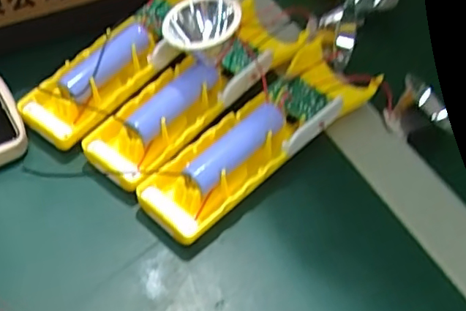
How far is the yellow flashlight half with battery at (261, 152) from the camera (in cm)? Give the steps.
Edge pixels: (176, 242), (379, 76)
Physical size ≈ 15.1 cm
Apparent size = √((379 - 176)² + (242 - 76)²) = 262 px
Focal length ≈ 550 px
Depth = focal length · physical size / apparent size = 550 · 15.1 / 262 = 31.7 cm
